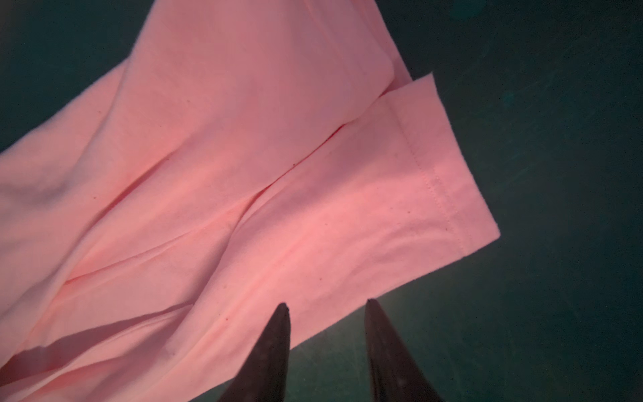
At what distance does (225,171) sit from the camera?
0.142m

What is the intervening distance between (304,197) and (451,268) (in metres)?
0.110

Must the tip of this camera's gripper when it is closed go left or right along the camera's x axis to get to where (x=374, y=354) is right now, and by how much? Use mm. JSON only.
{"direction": "right", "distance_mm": 20}

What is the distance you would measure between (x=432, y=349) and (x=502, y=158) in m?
0.139

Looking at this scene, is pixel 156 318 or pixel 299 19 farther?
pixel 156 318

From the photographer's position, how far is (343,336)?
171 millimetres

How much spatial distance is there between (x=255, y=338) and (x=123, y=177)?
140mm

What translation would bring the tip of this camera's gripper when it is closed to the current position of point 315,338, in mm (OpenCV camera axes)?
(-3, 54, 78)

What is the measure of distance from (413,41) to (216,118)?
0.119m

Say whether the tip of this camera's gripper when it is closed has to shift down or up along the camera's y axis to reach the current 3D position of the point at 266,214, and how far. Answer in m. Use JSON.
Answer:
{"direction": "up", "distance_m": 0.036}

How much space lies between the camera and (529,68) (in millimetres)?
124

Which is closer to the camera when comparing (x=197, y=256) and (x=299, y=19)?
(x=299, y=19)

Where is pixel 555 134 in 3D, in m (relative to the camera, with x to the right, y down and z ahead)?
(0.137, -0.031, 0.132)

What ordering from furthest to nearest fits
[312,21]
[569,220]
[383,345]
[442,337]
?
[442,337], [569,220], [312,21], [383,345]

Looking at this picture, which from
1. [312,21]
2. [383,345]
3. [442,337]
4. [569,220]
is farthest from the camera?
[442,337]

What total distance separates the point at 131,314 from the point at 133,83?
158 mm

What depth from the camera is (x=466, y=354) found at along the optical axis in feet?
0.564

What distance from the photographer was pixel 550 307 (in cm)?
16.0

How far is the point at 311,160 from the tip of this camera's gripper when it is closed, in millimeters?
82

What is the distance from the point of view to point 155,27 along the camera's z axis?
114 mm

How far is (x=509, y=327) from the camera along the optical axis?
16.5cm

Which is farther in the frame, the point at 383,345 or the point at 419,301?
the point at 419,301

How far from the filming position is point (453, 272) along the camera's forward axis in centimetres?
15.5

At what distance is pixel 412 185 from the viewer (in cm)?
14.1

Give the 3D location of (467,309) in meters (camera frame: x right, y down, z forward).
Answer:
(0.105, 0.079, 0.162)

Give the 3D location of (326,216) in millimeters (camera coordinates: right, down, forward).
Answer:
(3, 15, 148)

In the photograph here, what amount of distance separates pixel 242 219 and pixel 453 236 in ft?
0.460
